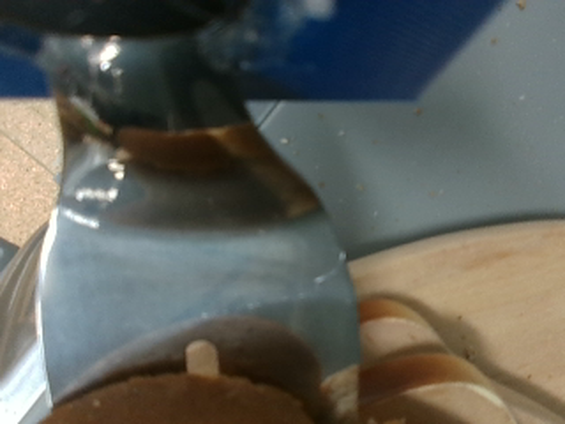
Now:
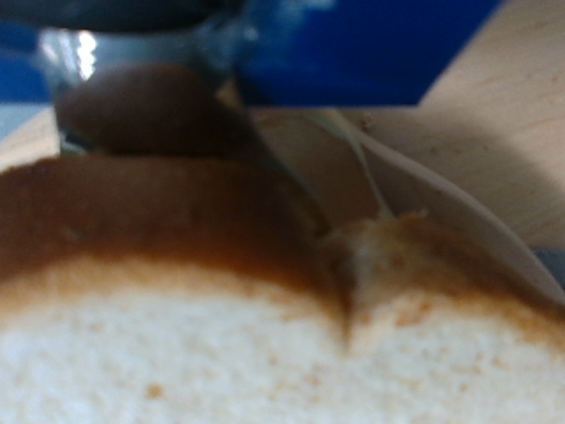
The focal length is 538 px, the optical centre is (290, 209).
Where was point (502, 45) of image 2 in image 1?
out of view
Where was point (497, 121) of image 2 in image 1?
out of view
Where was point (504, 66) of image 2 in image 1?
out of view
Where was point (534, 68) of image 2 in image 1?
out of view
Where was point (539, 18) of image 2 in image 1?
out of view
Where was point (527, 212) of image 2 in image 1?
out of view
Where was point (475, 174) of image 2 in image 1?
out of view
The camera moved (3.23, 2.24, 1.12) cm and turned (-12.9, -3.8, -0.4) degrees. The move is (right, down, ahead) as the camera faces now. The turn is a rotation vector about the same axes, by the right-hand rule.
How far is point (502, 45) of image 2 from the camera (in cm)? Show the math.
Same point in image 1: out of view, so can't triangulate
Depth ~ 10.6 cm
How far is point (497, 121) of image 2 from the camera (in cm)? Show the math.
Same point in image 1: out of view, so can't triangulate
Depth ~ 11.1 cm
